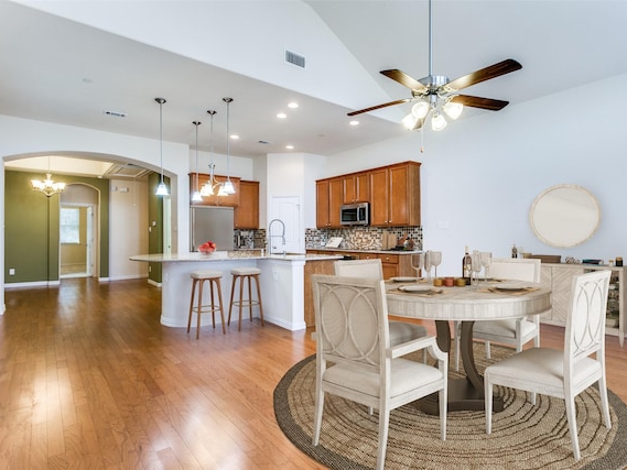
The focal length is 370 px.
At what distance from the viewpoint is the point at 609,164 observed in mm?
4133

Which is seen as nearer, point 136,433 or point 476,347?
point 136,433

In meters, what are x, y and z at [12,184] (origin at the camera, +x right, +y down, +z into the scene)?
(-6.86, -1.16, 8.66)

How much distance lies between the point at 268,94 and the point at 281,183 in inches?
130

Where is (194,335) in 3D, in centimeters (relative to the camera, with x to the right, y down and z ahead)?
(-137, 116, 434)

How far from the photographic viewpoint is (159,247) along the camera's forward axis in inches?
351

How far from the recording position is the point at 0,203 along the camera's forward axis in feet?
17.5

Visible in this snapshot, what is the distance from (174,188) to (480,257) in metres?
5.81

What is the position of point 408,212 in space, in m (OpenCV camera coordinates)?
(1.53, -0.35, 5.97)

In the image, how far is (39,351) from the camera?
3.74 metres

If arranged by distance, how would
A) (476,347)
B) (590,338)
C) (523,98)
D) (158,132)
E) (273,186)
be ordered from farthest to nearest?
(273,186) → (158,132) → (523,98) → (476,347) → (590,338)

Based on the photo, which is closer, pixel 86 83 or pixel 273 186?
pixel 86 83

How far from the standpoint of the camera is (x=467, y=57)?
437 cm

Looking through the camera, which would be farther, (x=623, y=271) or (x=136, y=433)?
(x=623, y=271)

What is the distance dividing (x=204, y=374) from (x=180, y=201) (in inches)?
172

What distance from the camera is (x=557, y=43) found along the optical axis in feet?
12.6

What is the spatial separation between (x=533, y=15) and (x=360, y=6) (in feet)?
5.92

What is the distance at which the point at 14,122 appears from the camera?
5.30 m

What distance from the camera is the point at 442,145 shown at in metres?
5.78

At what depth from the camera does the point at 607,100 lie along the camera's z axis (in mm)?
4145

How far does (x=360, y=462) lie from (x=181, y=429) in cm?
107

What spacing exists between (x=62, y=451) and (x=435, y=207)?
5.34m

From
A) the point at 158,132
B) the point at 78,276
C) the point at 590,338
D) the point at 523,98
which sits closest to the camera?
the point at 590,338
